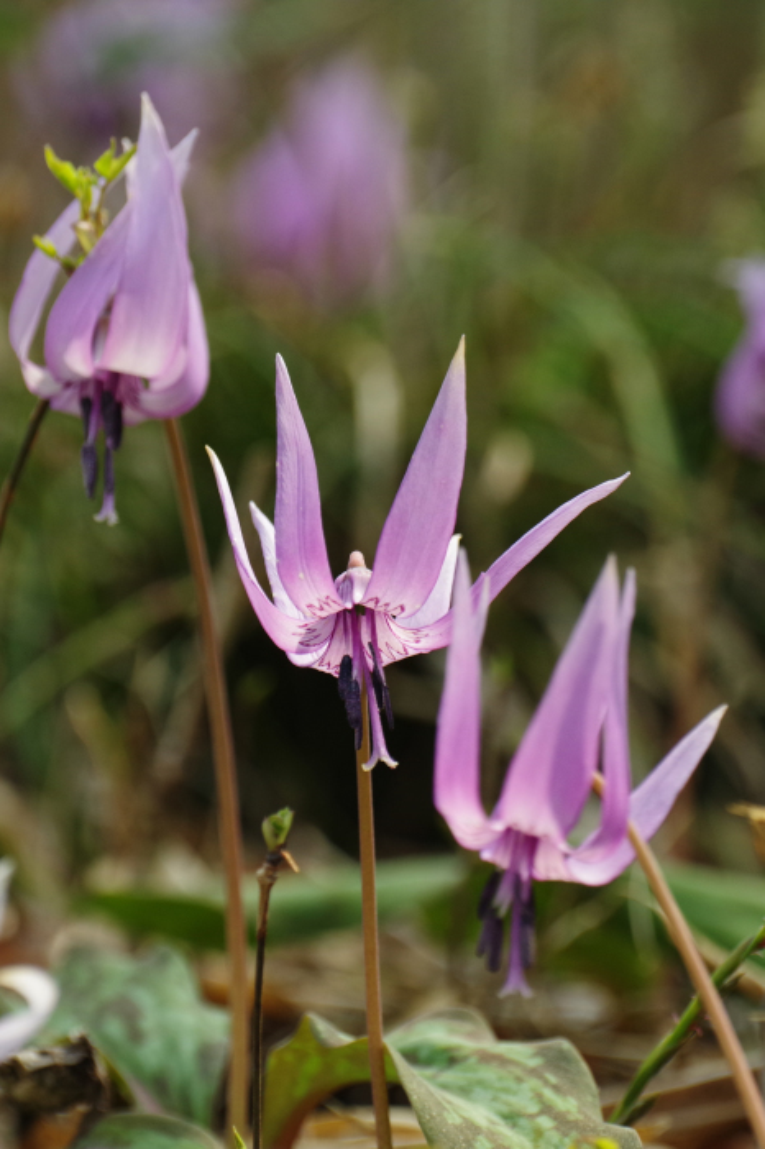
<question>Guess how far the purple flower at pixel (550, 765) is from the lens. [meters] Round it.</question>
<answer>Its depth is about 0.20 meters.</answer>
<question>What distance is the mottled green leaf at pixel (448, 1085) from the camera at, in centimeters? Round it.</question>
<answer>About 24 centimeters.</answer>
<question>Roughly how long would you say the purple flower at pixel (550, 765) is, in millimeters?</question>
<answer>About 60 millimeters, I think.</answer>
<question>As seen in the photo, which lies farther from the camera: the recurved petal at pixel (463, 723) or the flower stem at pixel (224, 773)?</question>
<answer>The flower stem is the farther one.</answer>
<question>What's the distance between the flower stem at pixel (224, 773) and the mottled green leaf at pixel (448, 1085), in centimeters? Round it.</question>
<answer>My estimate is 7 centimeters.</answer>
